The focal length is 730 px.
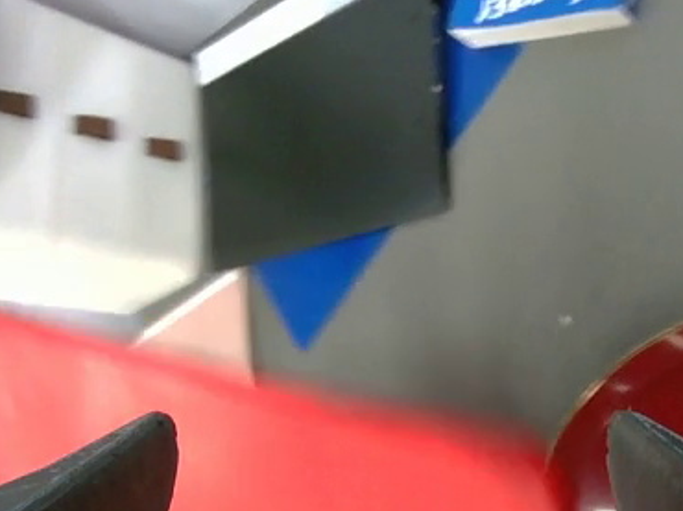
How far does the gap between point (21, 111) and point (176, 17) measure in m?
0.215

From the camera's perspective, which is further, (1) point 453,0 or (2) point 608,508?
(1) point 453,0

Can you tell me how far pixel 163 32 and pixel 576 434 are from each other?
2.217ft

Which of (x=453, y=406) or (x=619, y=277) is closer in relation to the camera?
(x=619, y=277)

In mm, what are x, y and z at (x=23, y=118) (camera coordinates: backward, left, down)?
(-717, 295, -125)

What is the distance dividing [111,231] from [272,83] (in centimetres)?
22.0

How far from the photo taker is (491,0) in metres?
0.509

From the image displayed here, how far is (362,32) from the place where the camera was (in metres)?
0.622

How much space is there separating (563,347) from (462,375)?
0.085 m

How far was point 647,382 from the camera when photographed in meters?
0.387

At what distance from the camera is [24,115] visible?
28.29 inches

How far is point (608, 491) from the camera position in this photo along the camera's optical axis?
1.309ft

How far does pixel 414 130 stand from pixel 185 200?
341 millimetres

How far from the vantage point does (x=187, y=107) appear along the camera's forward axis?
0.854m

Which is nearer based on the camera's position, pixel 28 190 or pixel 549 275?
pixel 549 275

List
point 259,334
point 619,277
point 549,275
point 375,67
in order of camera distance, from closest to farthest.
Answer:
point 619,277 < point 549,275 < point 375,67 < point 259,334

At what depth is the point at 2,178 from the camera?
69.1 cm

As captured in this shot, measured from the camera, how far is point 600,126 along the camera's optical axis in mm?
456

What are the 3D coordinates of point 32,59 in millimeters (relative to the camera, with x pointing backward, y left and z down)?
(-731, 290, -183)

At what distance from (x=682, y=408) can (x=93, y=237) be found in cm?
57.1

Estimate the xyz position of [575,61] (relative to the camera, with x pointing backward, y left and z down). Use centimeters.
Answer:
(-48.0, -15.5, -12.8)

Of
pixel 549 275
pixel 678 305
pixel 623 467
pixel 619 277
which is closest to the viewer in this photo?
pixel 623 467

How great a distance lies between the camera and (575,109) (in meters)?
0.473
